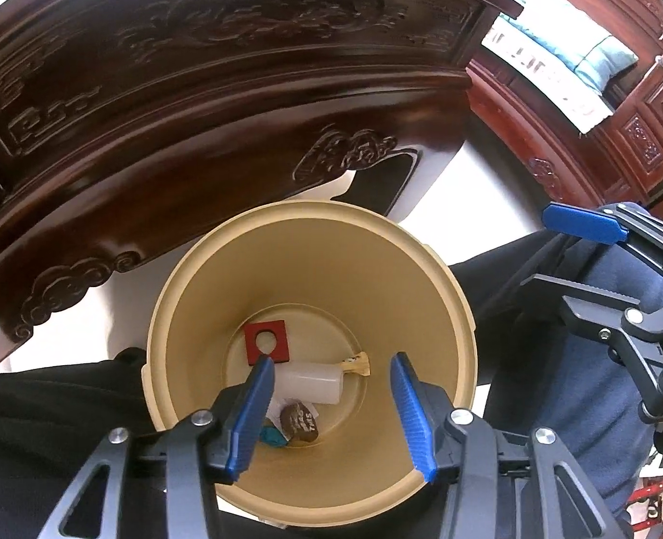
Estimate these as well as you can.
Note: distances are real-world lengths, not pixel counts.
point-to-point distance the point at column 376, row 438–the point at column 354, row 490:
4.5 inches
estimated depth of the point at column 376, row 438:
12.4 inches
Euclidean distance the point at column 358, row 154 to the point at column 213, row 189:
6.0 inches
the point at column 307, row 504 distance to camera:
7.1 inches
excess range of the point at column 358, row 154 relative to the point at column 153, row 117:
5.7 inches
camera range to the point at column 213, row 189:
8.7 inches
